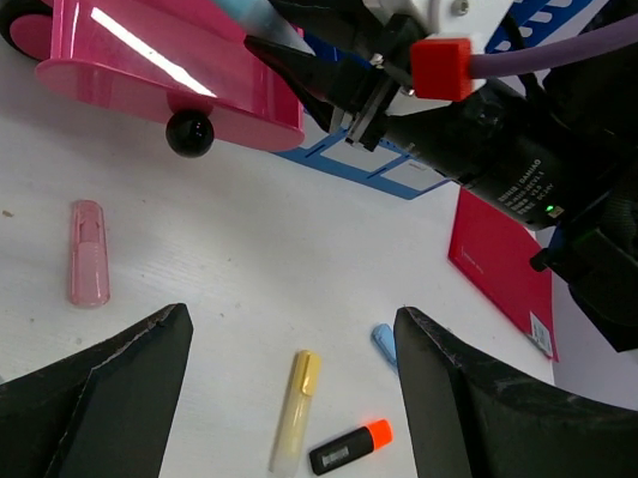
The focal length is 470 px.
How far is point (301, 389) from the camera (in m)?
0.45
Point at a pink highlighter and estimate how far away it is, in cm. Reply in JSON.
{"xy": [89, 290], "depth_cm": 34.9}
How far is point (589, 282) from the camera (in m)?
0.23
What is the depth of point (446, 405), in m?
0.09
